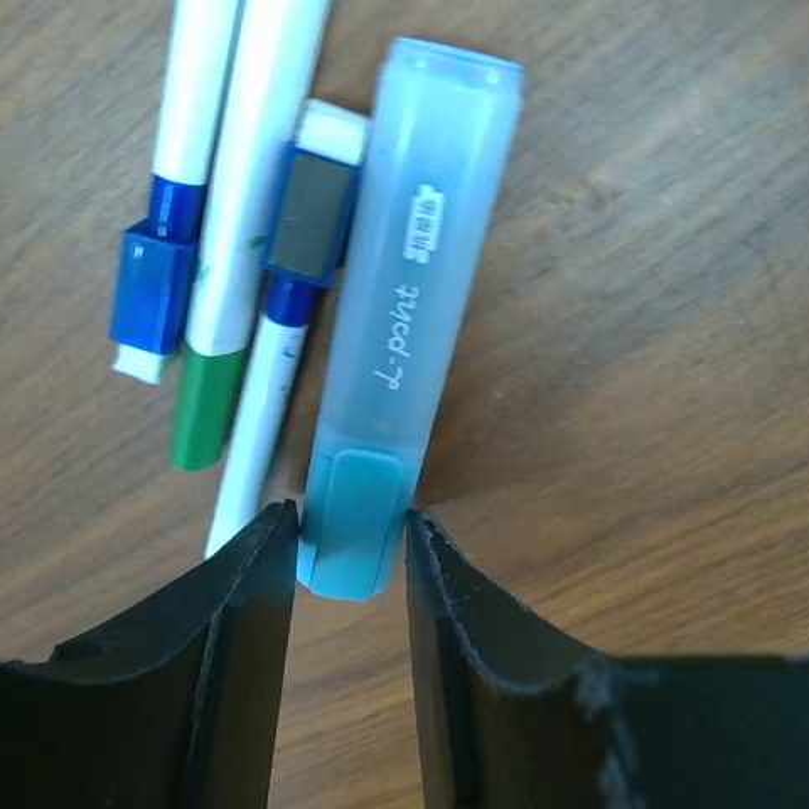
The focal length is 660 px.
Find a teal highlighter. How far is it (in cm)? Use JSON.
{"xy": [401, 321], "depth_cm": 11.8}
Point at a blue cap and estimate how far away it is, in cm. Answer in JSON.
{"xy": [154, 287], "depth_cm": 12.1}
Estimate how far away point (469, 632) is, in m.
0.08
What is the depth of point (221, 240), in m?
0.12
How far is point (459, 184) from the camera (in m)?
0.11
